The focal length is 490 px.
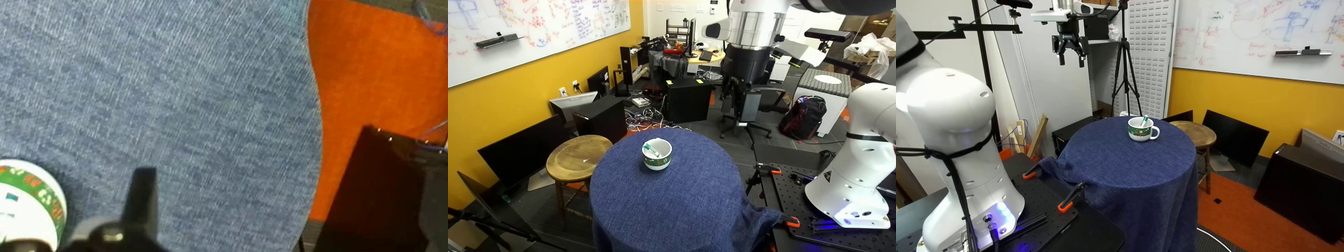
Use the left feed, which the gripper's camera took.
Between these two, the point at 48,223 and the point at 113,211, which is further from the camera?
the point at 113,211

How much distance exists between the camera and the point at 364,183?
1.584 m

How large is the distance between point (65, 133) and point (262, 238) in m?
0.267

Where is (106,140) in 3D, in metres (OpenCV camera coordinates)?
(-0.130, 0.017, 0.535)

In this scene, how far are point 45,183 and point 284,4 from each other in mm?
337

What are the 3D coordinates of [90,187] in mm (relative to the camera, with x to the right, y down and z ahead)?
(-152, 70, 550)

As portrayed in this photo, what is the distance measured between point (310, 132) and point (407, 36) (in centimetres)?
120.5

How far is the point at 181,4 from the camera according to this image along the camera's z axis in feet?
1.769

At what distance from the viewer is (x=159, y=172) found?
556 millimetres

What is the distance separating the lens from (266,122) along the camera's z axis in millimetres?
577

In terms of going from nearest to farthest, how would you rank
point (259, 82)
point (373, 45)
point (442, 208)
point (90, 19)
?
point (442, 208), point (90, 19), point (259, 82), point (373, 45)

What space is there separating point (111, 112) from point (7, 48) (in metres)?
0.125

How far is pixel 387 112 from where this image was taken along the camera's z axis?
5.666 ft

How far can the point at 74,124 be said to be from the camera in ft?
1.722

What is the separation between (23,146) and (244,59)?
0.264 meters

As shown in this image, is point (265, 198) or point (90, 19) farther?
point (265, 198)

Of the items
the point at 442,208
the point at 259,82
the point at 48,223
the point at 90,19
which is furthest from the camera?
the point at 259,82

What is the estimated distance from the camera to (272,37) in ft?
1.873

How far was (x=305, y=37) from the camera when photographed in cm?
59.0

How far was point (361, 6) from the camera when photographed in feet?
5.302

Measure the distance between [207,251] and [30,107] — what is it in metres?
0.269

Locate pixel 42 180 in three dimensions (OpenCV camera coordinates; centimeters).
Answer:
(-18.6, 5.5, 49.3)

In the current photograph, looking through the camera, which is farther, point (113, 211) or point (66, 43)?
point (113, 211)
